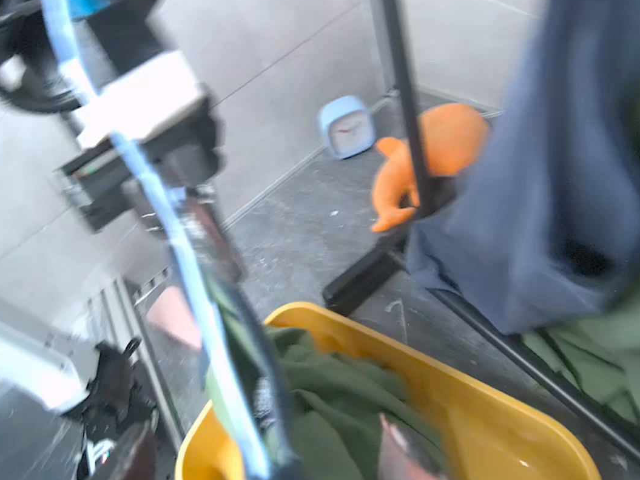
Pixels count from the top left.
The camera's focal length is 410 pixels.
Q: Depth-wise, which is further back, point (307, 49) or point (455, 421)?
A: point (307, 49)
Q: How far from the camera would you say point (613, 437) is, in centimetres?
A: 41.8
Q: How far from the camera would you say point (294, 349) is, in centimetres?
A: 47.8
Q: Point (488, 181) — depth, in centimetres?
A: 27.7
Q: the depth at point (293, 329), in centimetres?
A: 49.3
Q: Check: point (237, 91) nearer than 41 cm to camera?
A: No.
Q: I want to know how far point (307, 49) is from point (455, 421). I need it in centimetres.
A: 65.1
